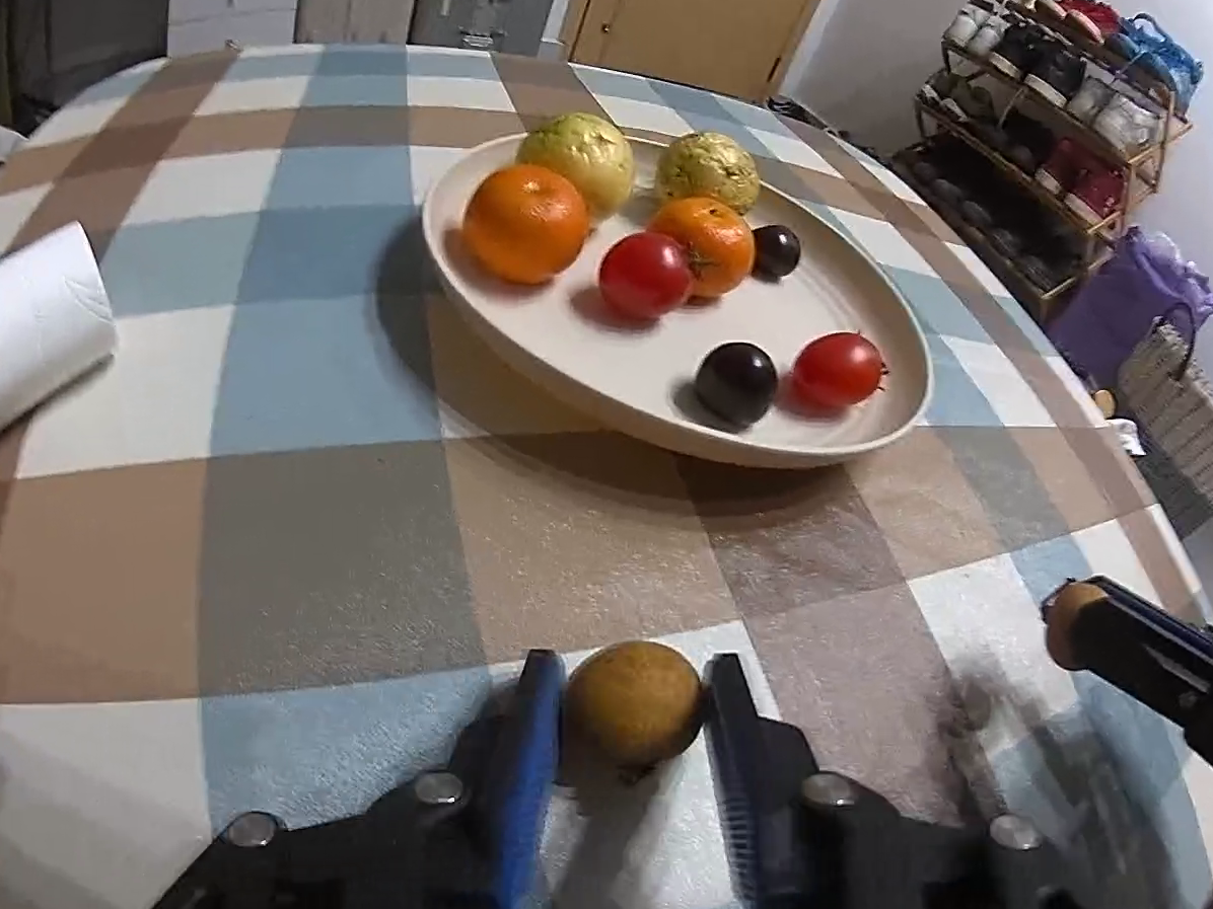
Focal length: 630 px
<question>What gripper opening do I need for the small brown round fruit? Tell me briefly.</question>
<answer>2.7 cm</answer>
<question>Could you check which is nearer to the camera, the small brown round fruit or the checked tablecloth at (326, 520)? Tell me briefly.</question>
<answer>the small brown round fruit</answer>
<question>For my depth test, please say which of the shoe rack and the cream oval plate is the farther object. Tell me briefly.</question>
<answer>The shoe rack is further away.</answer>
